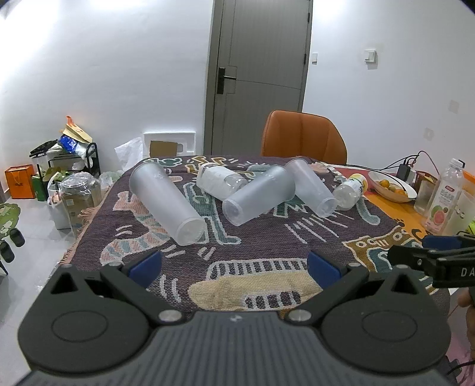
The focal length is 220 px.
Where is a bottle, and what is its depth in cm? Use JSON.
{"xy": [347, 194], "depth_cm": 46.8}
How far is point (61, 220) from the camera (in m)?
1.227
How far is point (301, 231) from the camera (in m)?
0.407
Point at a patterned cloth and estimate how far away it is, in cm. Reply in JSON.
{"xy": [251, 266], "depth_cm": 32.3}
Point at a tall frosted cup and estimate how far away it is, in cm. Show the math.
Pixel: (149, 181)
Edge pixels: (153, 216), (180, 192)
Size in pixels = sqrt((180 - 153)^2 + (216 - 192)^2) = 36 px
Physical size ≈ 6.3 cm
Distance = focal length * physical size / size in pixels = 220 * 6.3 / 36 = 38.5 cm
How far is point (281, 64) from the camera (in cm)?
163.0
